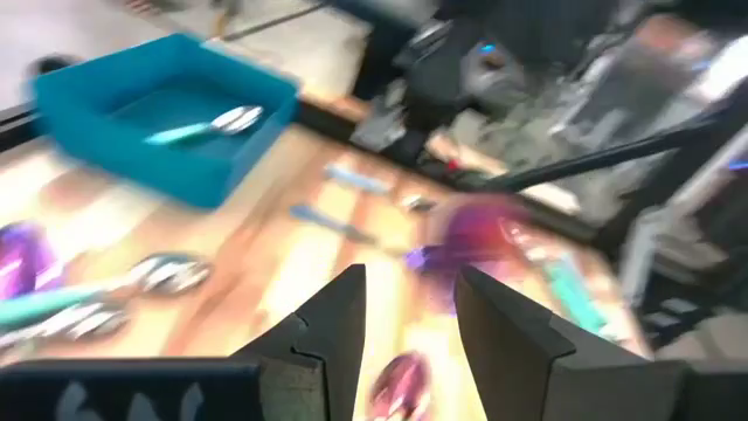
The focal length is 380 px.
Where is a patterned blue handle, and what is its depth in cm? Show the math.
Location: (369, 185)
Edge pixels: (325, 170), (388, 191)
Span in the image = sqrt((388 - 325)^2 + (191 - 170)^2) = 66 px
True span ≈ 9.1 cm
Depth = focal length * true span / span in the image = 380 * 9.1 / 66 = 52.4 cm
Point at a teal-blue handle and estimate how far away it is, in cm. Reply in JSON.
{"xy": [182, 132], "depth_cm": 43.9}
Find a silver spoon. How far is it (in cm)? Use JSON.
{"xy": [237, 118], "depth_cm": 50.4}
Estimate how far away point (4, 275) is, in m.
0.244
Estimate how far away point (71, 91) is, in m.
0.369
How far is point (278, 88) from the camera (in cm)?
53.6
